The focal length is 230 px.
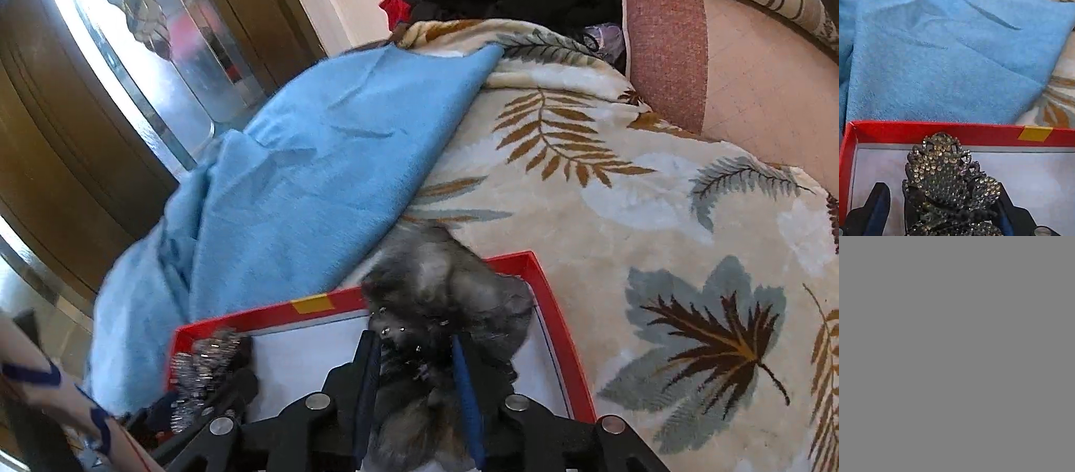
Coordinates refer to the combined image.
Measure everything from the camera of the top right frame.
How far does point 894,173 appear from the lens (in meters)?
0.139

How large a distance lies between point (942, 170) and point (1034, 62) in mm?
206

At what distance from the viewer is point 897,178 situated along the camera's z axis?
0.137 meters

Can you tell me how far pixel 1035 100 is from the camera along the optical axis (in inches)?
8.97

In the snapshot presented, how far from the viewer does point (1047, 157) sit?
172mm

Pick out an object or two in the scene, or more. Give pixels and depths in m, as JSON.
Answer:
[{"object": "shallow red box", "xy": [979, 133], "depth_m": 0.151}, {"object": "large rhinestone hair clip", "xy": [951, 223], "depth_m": 0.088}]

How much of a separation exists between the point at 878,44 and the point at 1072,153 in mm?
196

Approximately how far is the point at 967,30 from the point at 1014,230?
0.254 meters

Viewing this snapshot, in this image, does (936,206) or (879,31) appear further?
(879,31)

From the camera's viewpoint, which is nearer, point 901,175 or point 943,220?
point 943,220

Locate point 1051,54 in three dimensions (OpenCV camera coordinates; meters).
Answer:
(0.123, -0.082, 0.274)

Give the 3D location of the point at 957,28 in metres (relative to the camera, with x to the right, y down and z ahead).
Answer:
(0.001, -0.114, 0.278)

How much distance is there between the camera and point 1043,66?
0.843ft

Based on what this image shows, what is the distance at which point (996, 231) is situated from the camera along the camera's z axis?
8.8 cm

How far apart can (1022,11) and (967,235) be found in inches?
13.54

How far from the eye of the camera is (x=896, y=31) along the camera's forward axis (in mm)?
223

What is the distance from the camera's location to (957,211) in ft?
0.298

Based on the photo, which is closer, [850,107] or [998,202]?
[998,202]
